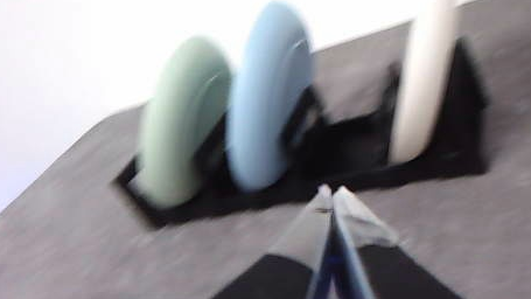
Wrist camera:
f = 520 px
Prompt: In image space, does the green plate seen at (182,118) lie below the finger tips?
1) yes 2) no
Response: 2)

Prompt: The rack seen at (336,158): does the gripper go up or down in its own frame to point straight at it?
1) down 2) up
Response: 1)

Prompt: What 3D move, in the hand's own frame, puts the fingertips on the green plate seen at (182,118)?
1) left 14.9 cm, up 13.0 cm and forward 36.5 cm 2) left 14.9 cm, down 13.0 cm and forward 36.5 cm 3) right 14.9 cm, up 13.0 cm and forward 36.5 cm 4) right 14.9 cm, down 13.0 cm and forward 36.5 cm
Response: 2)

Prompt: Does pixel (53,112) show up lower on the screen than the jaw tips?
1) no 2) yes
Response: 1)

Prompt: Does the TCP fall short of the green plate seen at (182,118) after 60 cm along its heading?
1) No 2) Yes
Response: 1)

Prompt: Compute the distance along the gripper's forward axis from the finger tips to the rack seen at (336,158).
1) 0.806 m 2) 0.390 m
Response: 2)

